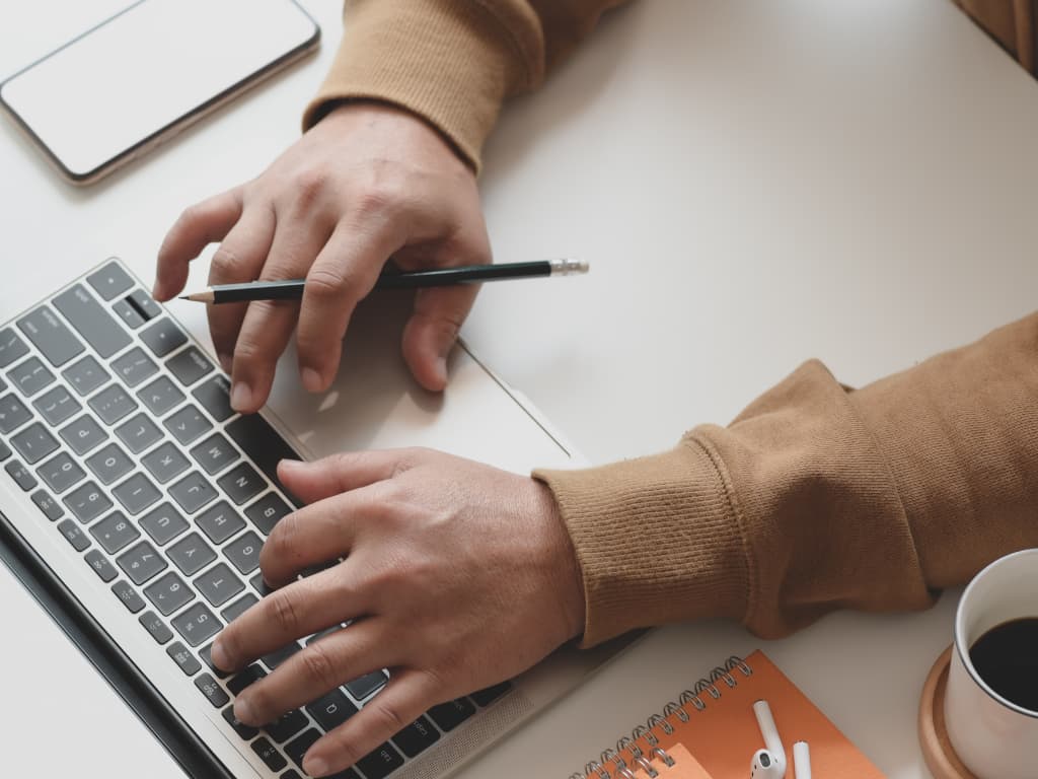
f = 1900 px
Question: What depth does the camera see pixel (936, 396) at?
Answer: 83.8cm

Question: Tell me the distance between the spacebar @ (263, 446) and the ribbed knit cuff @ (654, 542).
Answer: 18.3cm

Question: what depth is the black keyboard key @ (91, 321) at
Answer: 88.5cm

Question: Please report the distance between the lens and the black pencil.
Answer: 88.8cm

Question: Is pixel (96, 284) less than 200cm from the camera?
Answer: yes

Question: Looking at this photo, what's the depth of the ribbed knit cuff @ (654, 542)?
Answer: 81.5cm

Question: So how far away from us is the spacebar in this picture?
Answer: 85.8cm

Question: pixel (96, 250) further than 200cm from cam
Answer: no

